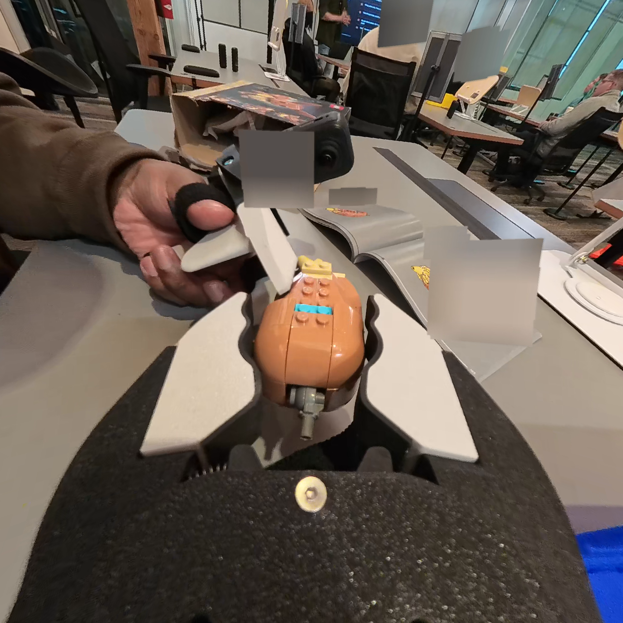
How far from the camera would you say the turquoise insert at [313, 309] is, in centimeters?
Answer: The depth of the turquoise insert at [313, 309] is 10.9 cm.
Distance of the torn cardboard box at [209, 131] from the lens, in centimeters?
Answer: From where the picture was taken, the torn cardboard box at [209, 131] is about 50.4 cm away.
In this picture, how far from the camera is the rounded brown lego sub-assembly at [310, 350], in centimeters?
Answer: Along the camera's viewing axis, the rounded brown lego sub-assembly at [310, 350] is 9.7 cm out.
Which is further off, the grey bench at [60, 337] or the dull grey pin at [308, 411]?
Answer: Between the dull grey pin at [308, 411] and the grey bench at [60, 337], the one that lies farther from the camera is the grey bench.
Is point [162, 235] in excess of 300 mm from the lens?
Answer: No
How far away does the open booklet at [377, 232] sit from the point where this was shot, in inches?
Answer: The distance from the camera to the open booklet at [377, 232] is 13.2 in.
